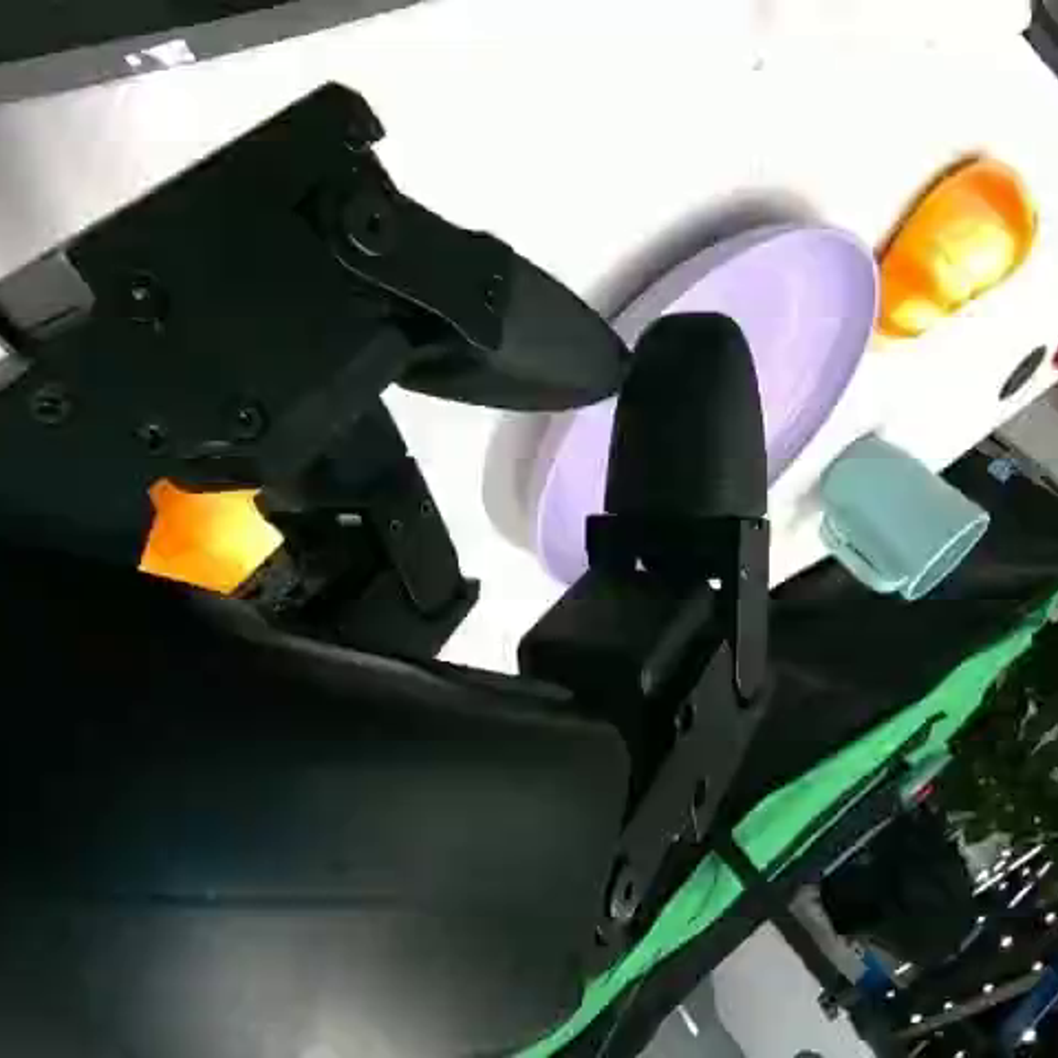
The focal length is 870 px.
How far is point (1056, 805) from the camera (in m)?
4.029
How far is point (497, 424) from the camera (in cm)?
31.2
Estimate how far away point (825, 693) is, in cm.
98.4
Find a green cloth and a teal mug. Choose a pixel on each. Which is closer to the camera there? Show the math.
Green cloth: at (772, 825), depth ≈ 98.2 cm
Teal mug: at (895, 527), depth ≈ 55.9 cm
Depths: 55.9 < 98.2
Closer to the camera: teal mug
